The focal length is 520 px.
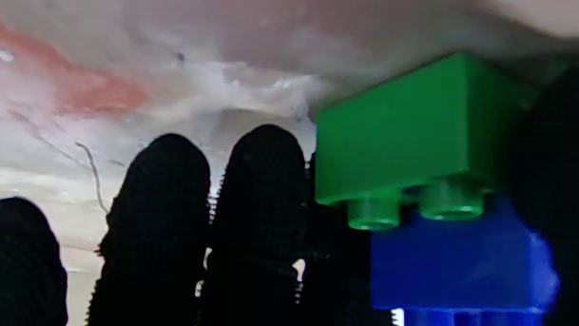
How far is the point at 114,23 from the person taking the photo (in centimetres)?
7.9

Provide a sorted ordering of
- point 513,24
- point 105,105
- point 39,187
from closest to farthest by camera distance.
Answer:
point 513,24, point 105,105, point 39,187

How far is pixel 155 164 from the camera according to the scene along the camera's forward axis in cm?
9.7

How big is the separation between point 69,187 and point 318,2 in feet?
0.398

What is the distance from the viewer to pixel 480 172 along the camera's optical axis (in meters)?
0.085

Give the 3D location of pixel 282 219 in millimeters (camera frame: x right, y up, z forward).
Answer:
(-2, -11, 100)

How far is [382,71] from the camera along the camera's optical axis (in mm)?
90

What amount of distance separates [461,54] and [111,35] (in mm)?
55

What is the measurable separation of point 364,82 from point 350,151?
1.3 centimetres

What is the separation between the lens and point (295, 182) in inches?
4.02

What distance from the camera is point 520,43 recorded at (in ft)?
0.291

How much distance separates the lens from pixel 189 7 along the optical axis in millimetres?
77

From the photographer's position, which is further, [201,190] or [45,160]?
[45,160]

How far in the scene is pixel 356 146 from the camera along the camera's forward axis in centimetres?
9.9

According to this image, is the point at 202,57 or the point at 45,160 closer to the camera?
the point at 202,57

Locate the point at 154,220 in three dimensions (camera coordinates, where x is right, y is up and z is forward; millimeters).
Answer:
(-25, -11, 93)

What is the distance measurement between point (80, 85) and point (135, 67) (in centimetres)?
1.4

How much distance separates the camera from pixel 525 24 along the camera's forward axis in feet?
0.276

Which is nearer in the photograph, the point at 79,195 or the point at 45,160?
the point at 45,160

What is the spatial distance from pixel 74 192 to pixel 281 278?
10.2 cm

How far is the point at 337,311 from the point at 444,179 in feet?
0.125

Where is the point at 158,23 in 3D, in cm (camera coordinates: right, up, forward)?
(-2.0, 2.1, 8.0)

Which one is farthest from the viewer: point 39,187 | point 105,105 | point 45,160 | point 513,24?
point 39,187
